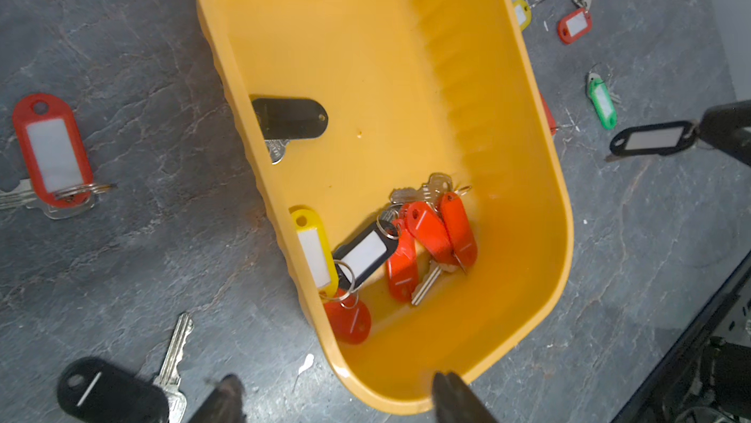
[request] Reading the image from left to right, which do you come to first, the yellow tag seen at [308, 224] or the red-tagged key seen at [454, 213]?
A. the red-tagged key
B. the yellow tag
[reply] B.
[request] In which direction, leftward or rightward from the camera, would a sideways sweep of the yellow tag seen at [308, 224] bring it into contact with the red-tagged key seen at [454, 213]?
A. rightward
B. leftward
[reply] A.
